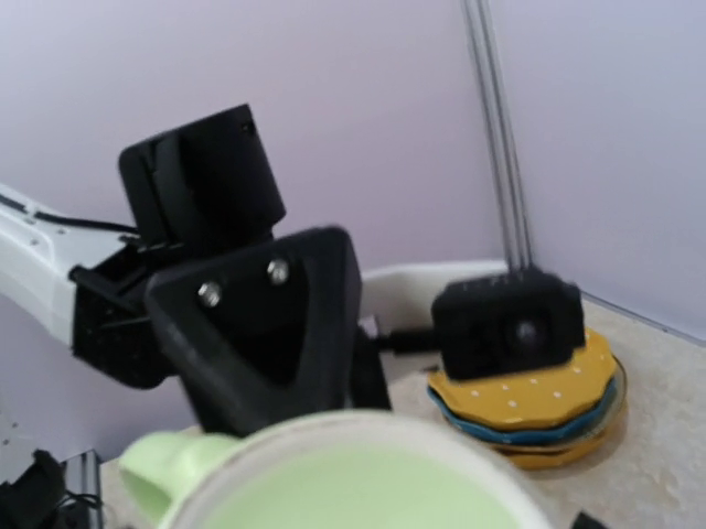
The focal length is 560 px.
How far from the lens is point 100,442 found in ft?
2.404

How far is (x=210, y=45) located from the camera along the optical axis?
666mm

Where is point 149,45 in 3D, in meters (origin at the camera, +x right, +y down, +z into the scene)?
(-0.241, -0.266, 0.636)

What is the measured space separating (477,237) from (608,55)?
372 millimetres

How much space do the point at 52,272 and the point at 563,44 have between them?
0.675 metres

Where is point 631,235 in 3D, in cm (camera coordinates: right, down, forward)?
(38.2, -4.0, 70.8)

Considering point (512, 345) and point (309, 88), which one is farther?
point (309, 88)

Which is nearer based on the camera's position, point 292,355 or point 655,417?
point 292,355

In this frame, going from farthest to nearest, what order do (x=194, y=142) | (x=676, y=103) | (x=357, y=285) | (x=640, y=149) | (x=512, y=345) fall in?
(x=640, y=149), (x=676, y=103), (x=194, y=142), (x=512, y=345), (x=357, y=285)

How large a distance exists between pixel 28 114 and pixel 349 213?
44.5 centimetres

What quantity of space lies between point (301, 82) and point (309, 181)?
13.5 centimetres

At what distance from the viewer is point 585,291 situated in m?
0.839

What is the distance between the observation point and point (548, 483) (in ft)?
1.617

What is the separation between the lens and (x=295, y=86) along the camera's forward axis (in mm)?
727

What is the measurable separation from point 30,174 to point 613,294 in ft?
2.636

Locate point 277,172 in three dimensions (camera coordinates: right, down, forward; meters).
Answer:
(-0.094, -0.124, 0.748)

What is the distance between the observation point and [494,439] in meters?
0.506

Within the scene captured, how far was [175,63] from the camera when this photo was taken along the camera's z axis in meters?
0.655

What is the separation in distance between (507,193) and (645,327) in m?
0.322

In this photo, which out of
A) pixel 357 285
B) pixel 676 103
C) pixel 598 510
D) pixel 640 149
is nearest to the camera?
pixel 357 285

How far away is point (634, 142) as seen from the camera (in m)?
0.648

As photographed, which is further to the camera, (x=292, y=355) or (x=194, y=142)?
(x=194, y=142)

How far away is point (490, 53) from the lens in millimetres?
816
